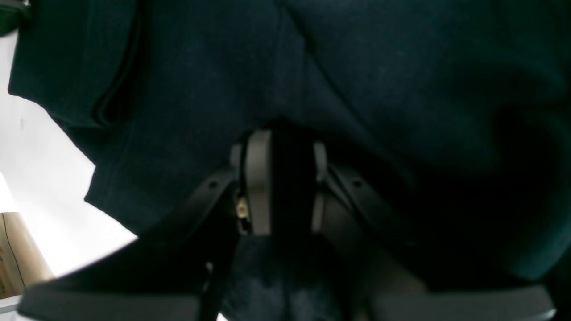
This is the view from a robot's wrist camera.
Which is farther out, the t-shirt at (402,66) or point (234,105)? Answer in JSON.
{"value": "point (234,105)"}
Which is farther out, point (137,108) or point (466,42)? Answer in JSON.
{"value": "point (137,108)"}
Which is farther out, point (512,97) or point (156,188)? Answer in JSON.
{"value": "point (156,188)"}
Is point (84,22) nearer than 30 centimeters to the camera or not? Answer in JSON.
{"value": true}
